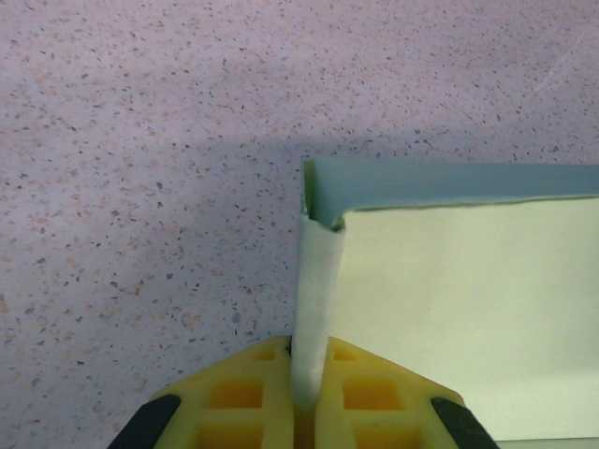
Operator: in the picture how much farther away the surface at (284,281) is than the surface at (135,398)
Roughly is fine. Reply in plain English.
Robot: Estimated 3 cm.
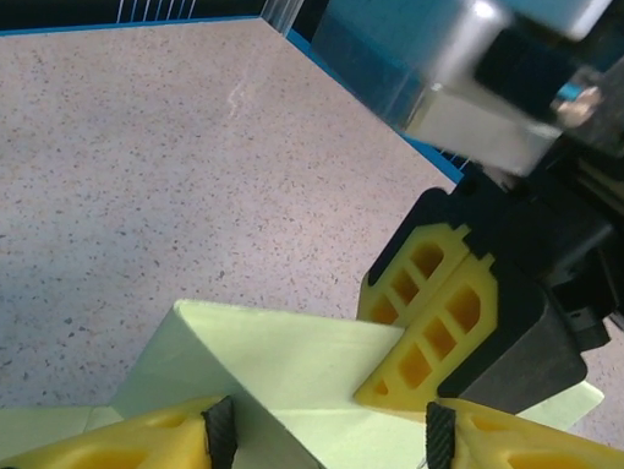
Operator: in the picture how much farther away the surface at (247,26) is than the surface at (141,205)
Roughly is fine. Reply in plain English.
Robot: Estimated 30 cm.
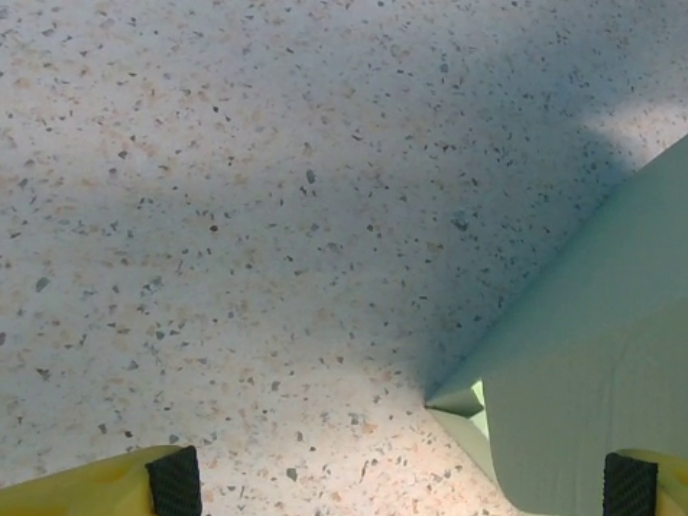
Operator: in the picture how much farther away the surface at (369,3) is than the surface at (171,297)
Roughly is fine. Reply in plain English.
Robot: Estimated 6 cm.
